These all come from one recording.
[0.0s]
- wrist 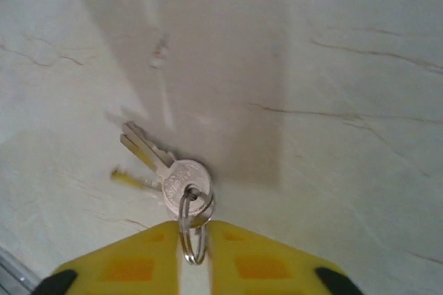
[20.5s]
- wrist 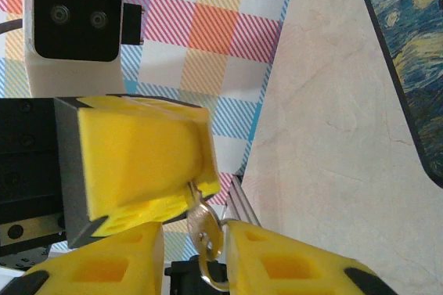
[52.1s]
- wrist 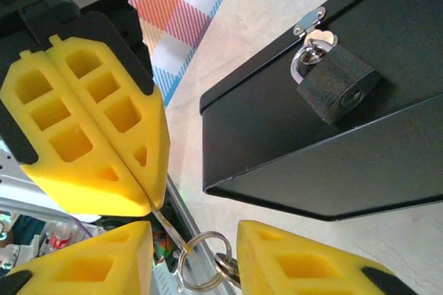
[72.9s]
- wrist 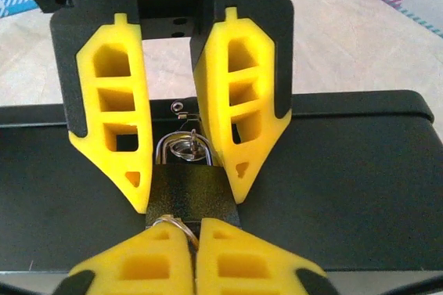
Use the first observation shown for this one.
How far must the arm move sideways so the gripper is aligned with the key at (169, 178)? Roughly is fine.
left 8 millimetres
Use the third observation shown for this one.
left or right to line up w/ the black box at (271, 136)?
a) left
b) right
b
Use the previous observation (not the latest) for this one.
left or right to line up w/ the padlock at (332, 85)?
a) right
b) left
a
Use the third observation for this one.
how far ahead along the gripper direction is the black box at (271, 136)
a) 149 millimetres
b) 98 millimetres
b
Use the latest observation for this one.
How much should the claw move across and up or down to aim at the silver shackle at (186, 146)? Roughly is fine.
left 3 millimetres and up 1 millimetre
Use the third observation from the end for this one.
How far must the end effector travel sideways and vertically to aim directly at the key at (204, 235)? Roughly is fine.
right 3 millimetres and up 4 millimetres
